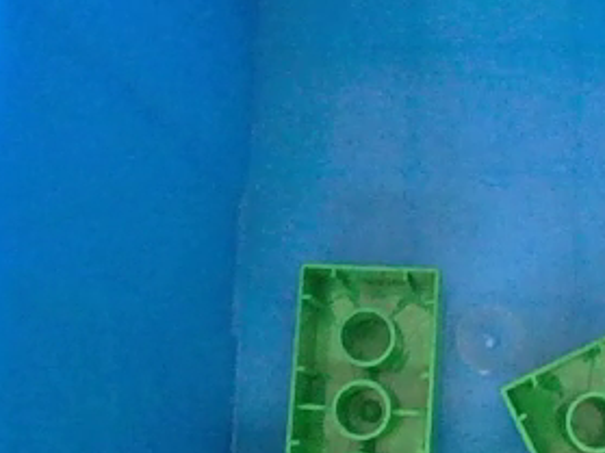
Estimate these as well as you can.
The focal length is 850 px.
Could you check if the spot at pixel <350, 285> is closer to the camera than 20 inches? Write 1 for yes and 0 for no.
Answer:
1
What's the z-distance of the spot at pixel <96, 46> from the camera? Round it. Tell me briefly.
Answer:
The spot at pixel <96, 46> lies at roughly 6 inches from the camera.
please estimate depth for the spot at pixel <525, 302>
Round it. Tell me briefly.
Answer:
The spot at pixel <525, 302> appears at a camera distance of 8 inches.
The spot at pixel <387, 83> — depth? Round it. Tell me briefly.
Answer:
In camera coordinates, the spot at pixel <387, 83> has a depth of 9 inches.
